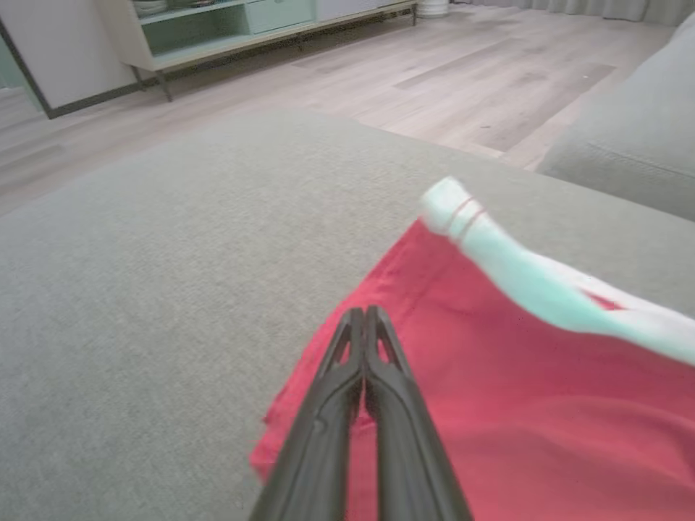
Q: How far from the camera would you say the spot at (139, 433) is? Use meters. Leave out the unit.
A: 0.167
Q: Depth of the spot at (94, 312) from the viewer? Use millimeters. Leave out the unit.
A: 231
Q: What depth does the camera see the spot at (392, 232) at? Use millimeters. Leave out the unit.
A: 252
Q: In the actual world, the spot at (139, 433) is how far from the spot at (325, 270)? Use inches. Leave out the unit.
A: 5.2
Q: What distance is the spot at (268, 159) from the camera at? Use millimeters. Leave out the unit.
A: 371
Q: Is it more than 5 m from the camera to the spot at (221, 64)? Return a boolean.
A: False
